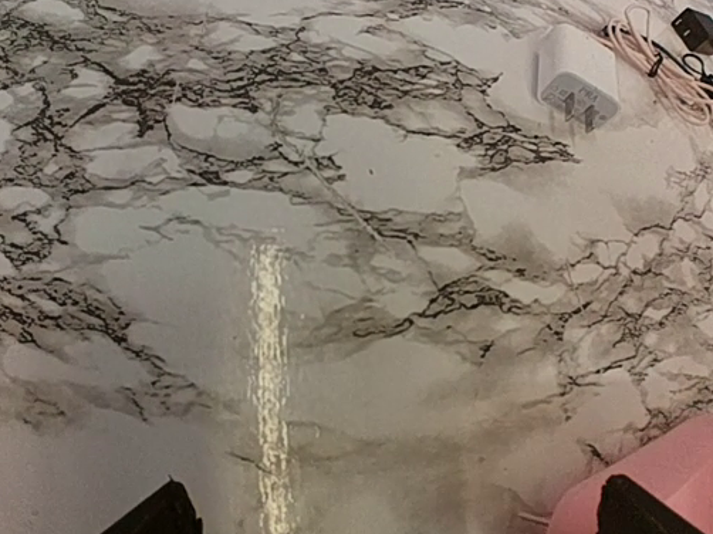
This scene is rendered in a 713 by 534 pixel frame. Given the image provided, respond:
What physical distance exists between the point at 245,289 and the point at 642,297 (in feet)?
0.57

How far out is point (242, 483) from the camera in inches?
4.99

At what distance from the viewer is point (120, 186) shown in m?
0.15

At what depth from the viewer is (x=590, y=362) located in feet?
0.57

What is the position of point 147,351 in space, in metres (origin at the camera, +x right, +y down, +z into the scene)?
(-0.062, 0.025, 0.132)

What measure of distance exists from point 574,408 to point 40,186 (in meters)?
0.21

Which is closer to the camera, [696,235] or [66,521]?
[66,521]

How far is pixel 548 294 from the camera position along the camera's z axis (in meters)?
0.18

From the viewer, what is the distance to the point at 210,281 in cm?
14.5

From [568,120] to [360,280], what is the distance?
5.81 inches

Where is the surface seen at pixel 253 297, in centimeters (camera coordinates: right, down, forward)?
(-3.2, 0.9, 14.7)

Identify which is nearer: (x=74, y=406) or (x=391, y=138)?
(x=74, y=406)

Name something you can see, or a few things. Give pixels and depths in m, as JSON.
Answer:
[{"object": "marble desk", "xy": [357, 196], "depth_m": 0.170}, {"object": "white charger", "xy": [578, 74], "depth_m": 0.198}]

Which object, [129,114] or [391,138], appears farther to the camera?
[391,138]

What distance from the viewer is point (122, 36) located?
165 mm

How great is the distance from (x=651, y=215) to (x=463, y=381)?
0.15 m

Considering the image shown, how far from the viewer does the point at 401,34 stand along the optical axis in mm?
207

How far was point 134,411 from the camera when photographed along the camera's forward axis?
0.12 metres
